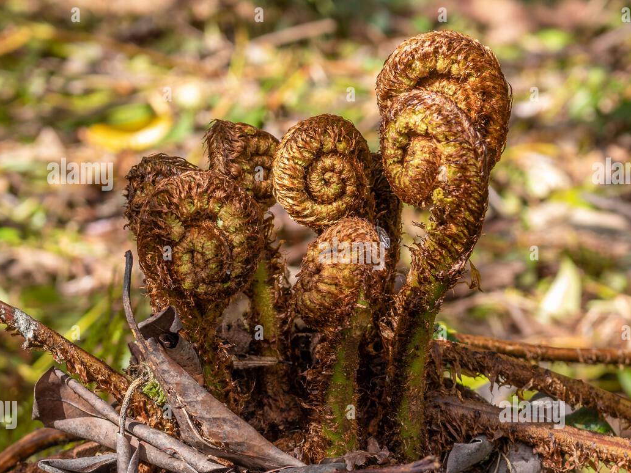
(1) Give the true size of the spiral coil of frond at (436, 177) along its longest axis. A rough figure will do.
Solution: Roughly 165 millimeters.
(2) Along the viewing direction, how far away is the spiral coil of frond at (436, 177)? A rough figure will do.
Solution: Roughly 417 millimeters.
